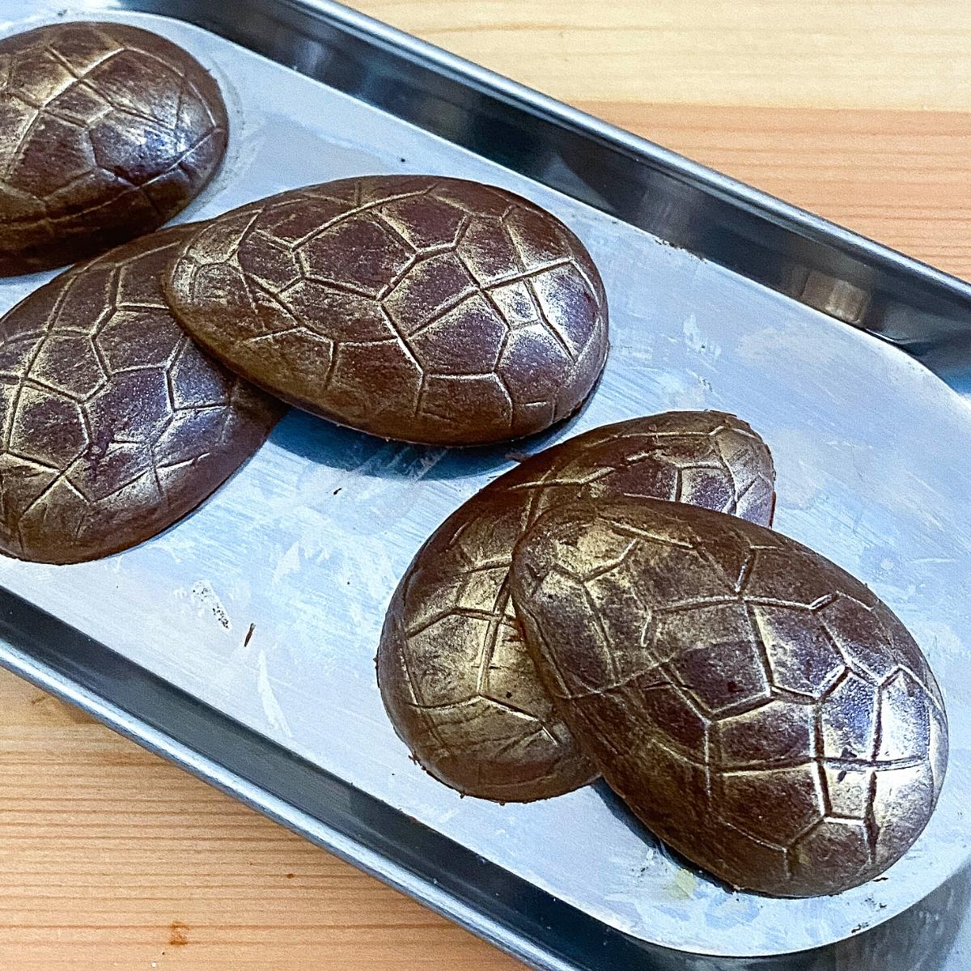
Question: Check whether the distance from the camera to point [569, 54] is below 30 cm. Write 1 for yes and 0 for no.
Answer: 0

